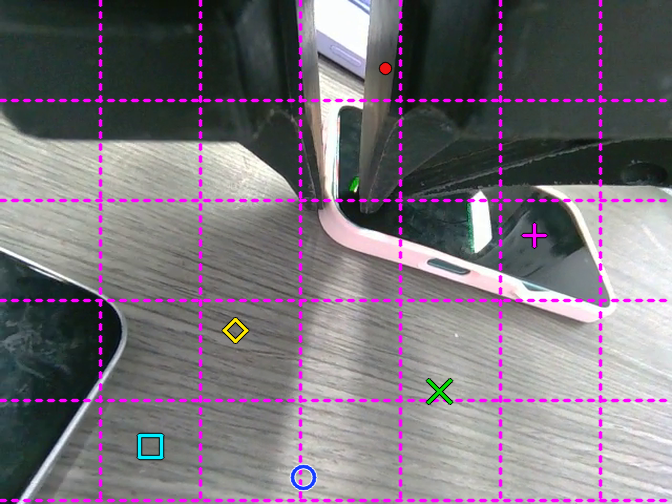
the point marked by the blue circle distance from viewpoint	85 millimeters
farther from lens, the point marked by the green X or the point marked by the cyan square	the point marked by the green X
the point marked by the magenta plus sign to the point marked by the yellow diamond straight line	145 millimeters
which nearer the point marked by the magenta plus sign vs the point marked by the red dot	the point marked by the red dot
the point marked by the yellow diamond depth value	96 millimeters
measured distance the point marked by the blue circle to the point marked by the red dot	80 millimeters
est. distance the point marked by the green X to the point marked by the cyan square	73 millimeters
